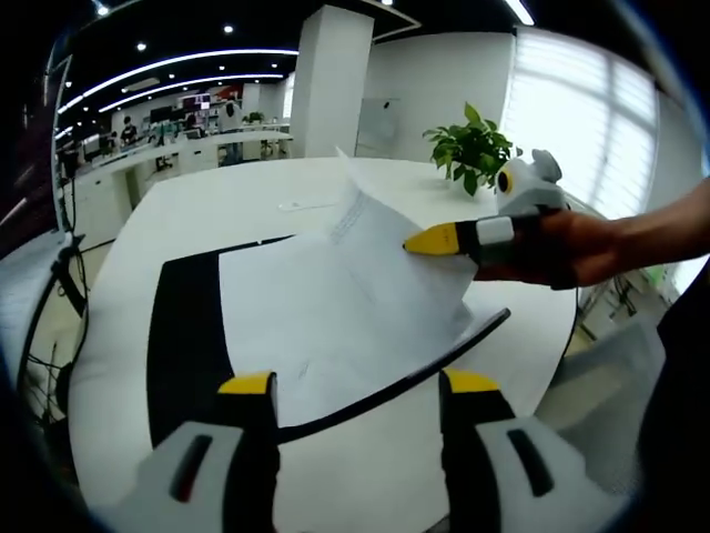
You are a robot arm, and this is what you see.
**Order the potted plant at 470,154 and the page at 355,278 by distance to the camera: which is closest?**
The page is closer.

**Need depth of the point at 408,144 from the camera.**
It's 108.3 inches away.

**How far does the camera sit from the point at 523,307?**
Approximately 13.1 inches.

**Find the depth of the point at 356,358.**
It's about 8.9 inches away.

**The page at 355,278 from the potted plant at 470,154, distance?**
About 29.0 inches.

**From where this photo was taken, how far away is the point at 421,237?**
Roughly 7.7 inches from the viewpoint.

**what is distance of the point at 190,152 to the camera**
It's about 61.3 inches away.

